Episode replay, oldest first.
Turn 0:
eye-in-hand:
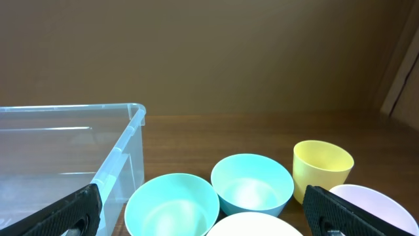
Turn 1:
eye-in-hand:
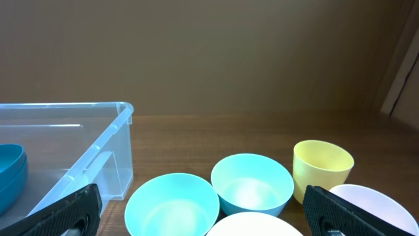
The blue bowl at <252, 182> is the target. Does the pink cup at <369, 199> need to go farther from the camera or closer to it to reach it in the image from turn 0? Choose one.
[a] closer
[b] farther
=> [b] farther
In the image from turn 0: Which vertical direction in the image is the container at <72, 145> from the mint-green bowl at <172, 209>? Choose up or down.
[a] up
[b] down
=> [a] up
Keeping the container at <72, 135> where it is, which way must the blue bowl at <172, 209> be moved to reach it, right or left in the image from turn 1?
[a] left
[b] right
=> [a] left
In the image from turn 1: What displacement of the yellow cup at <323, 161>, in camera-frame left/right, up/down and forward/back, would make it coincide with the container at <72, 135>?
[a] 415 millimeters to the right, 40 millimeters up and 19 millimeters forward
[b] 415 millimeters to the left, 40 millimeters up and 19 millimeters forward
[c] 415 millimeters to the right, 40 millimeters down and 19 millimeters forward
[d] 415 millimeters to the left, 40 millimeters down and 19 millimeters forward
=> [b] 415 millimeters to the left, 40 millimeters up and 19 millimeters forward
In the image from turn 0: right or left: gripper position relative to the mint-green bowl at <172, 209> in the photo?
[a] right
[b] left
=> [a] right
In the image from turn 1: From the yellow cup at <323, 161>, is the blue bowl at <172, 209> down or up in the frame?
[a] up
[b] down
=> [b] down
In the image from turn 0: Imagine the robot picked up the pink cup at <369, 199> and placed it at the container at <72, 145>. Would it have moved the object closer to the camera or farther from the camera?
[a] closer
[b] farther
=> [b] farther
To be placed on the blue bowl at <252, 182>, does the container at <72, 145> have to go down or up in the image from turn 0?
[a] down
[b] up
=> [a] down
